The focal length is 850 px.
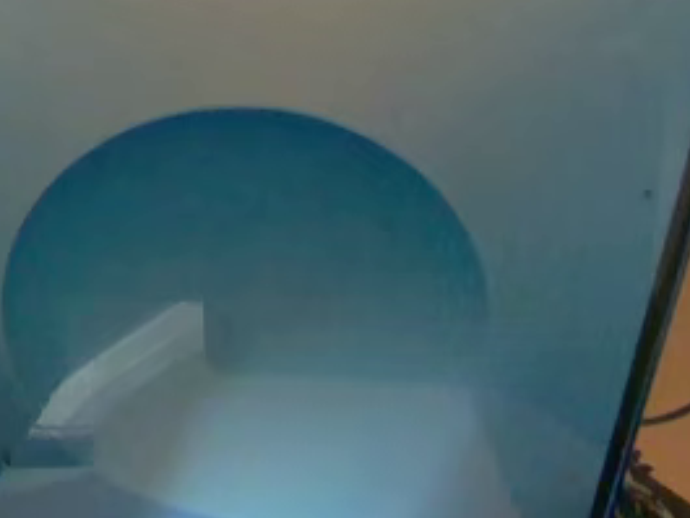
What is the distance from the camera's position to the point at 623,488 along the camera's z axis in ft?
0.29

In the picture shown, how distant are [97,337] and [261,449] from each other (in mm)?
19

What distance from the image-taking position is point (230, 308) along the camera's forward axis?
2.91 inches

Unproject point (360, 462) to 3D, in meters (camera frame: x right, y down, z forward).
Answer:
(0.001, 0.019, 0.083)

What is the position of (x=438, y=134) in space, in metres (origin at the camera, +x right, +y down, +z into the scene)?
(0.007, -0.010, 0.067)

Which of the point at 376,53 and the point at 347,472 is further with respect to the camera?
the point at 347,472

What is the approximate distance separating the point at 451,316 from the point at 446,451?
0.60 inches

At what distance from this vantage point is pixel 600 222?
2.84 inches

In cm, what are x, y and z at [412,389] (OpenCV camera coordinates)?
(0.6, 1.2, 7.9)

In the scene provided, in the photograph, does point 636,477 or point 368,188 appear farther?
point 636,477

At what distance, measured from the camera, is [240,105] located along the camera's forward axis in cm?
6.5

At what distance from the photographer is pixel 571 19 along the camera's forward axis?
0.06 meters

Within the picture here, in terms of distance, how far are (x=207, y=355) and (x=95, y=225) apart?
0.052ft

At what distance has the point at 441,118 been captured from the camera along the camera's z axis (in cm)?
6.7

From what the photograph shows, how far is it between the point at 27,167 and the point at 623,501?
0.215ft

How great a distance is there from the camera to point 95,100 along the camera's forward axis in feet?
0.21

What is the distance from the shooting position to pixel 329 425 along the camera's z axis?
0.266ft

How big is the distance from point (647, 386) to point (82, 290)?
52mm

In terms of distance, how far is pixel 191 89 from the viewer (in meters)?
0.06

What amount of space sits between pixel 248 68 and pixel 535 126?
23mm
